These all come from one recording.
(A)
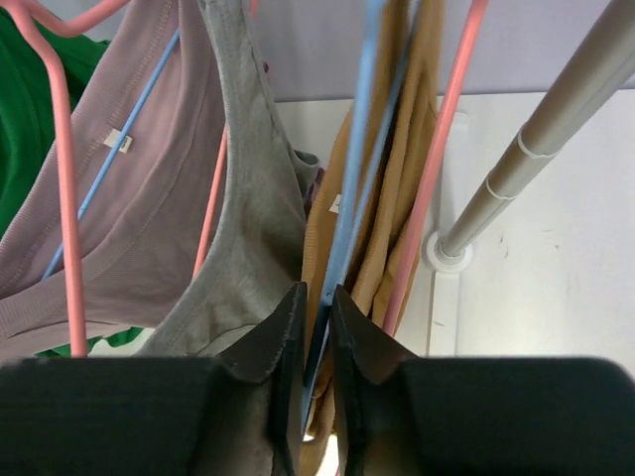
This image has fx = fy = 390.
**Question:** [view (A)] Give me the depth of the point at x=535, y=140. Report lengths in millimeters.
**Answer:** approx. 177 millimeters

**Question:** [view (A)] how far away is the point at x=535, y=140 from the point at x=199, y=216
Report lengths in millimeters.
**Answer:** approx. 254 millimeters

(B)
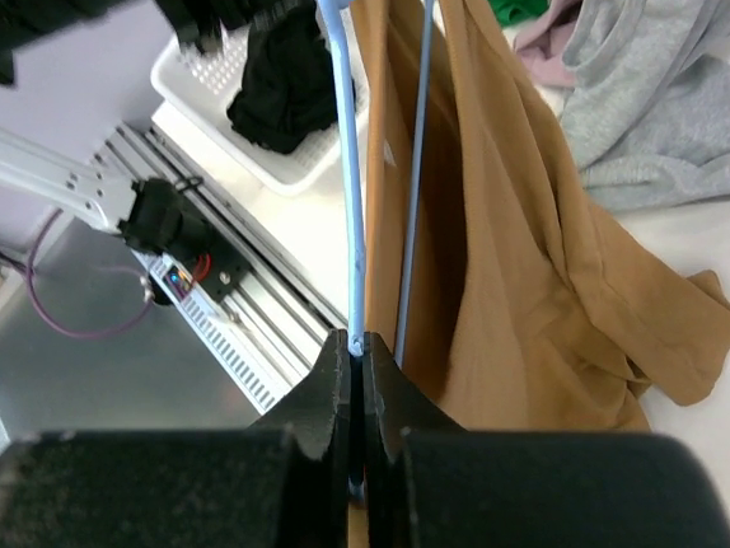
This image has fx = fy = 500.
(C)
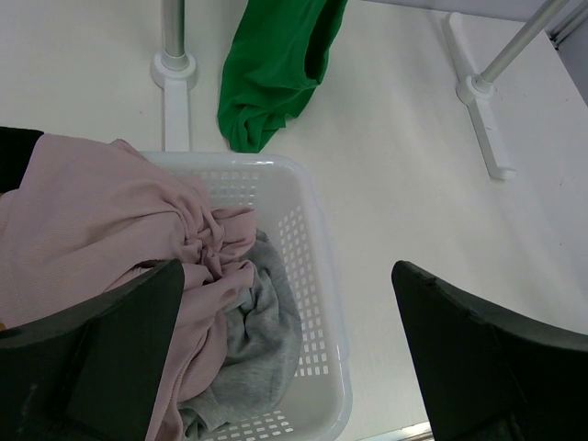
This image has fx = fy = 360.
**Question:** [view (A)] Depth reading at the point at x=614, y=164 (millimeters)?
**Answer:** approx. 490 millimeters

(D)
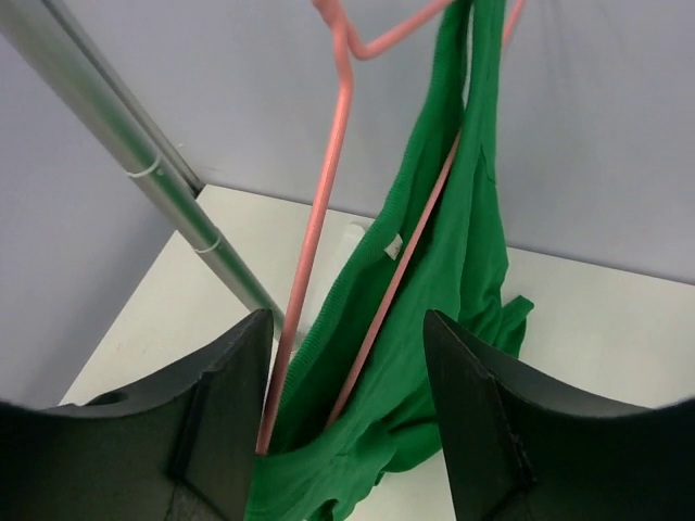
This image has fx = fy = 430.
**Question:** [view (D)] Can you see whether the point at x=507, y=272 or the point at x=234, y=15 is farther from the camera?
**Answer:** the point at x=507, y=272

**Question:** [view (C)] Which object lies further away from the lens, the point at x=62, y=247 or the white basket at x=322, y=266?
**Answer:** the white basket at x=322, y=266

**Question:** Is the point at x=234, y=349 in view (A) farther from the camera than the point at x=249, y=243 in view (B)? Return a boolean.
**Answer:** false

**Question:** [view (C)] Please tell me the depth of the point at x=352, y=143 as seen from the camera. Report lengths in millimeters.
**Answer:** approx. 535 millimeters

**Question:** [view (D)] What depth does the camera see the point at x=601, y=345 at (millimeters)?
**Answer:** approx. 455 millimeters

